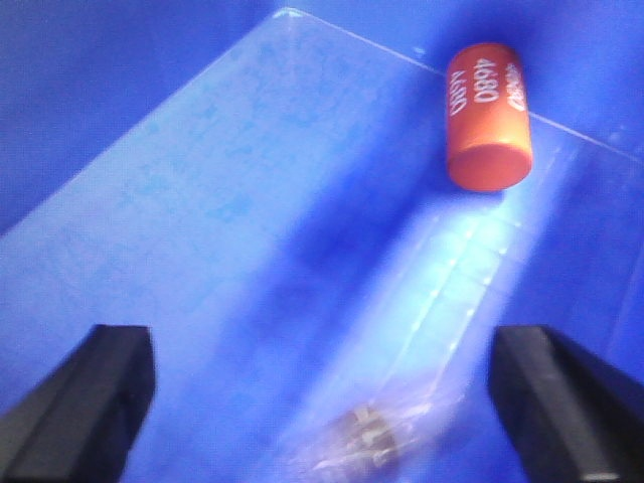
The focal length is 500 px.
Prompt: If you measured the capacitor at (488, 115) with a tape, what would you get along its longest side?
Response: approximately 9.0 centimeters

